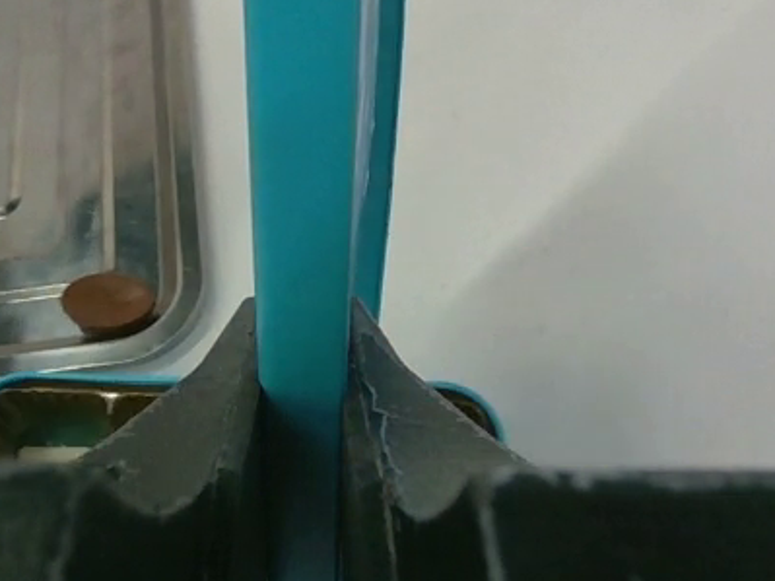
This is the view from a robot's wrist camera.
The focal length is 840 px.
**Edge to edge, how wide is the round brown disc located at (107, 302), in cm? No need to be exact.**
4 centimeters

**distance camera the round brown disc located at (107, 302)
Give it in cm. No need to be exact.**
35 centimeters

